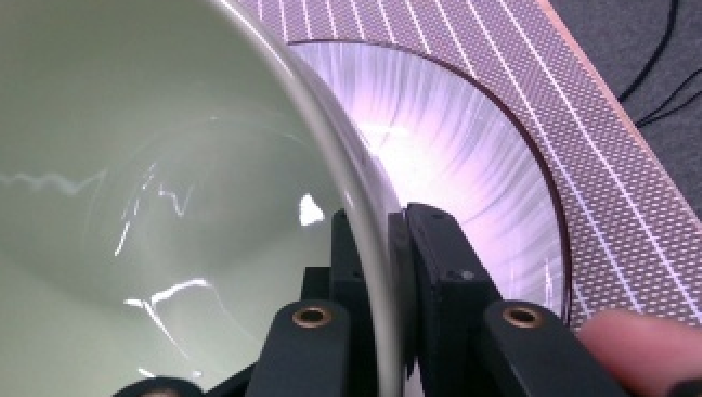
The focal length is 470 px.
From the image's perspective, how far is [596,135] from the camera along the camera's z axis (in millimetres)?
163

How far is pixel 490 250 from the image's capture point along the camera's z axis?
0.451 ft

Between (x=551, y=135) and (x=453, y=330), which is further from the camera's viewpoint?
(x=551, y=135)

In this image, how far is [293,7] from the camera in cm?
26.0

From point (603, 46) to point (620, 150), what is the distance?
1.07 metres

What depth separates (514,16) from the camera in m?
0.21

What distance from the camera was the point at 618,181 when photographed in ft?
0.50

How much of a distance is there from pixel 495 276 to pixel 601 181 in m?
0.05

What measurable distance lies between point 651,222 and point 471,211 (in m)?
0.05

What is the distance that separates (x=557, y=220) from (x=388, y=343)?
0.216 ft

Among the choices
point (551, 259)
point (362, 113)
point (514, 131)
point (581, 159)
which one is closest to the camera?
point (551, 259)

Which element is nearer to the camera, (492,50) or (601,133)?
(601,133)

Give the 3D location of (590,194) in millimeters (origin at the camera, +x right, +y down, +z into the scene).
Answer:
(77, -1, 151)

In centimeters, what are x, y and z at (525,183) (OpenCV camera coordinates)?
(4.8, -0.4, 13.0)

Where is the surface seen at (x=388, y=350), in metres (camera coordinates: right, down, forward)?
(0.006, 0.023, 0.071)

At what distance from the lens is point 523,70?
0.19 metres

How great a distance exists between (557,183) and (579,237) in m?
0.02

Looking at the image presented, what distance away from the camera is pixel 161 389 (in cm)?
5.9

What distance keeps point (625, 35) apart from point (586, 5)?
14.2 centimetres

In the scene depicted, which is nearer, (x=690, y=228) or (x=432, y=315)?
(x=432, y=315)

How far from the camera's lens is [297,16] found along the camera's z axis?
25.4cm

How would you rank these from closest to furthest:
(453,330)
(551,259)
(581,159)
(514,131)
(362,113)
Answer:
1. (453,330)
2. (551,259)
3. (514,131)
4. (581,159)
5. (362,113)

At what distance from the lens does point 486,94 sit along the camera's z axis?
14.5 centimetres
